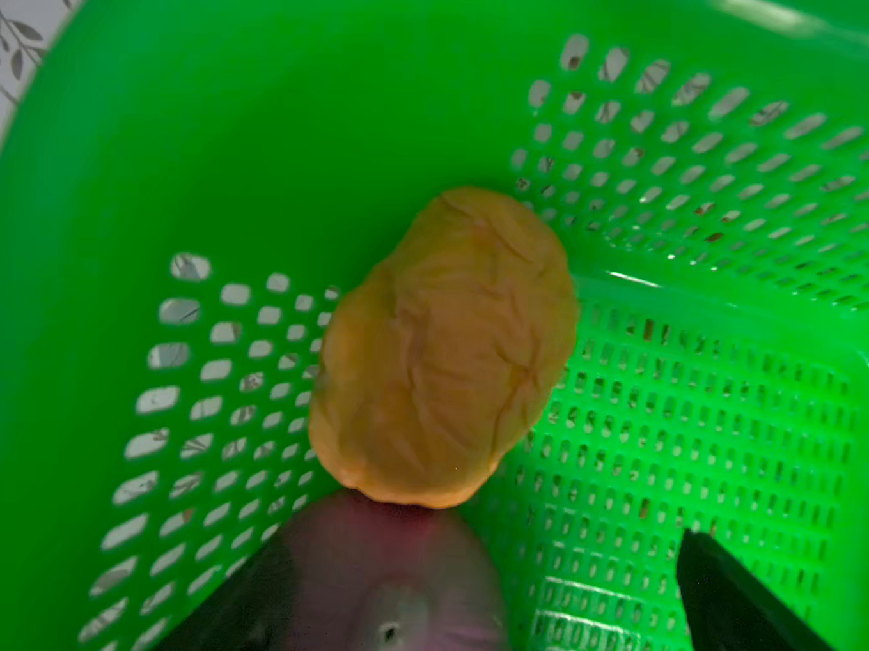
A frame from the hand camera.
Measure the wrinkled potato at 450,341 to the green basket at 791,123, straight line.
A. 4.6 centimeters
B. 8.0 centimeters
B
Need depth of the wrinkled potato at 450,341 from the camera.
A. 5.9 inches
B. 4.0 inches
B
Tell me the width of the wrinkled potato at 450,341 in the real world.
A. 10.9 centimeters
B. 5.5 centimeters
B
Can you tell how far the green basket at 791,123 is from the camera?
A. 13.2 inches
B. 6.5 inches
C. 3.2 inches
C
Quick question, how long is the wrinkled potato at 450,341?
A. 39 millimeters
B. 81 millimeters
B
